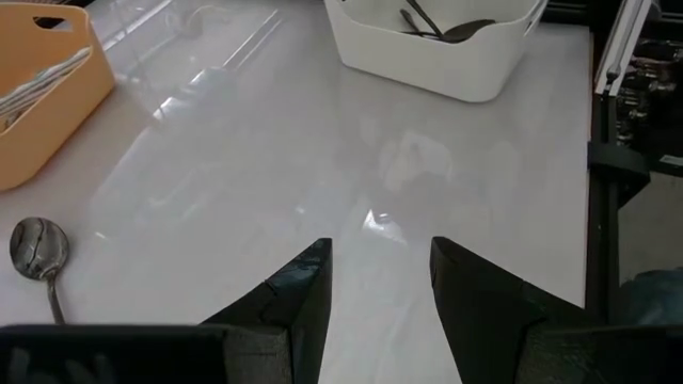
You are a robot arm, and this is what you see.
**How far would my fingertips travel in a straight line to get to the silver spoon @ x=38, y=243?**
around 0.296 metres

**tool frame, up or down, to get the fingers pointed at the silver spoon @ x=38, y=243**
down

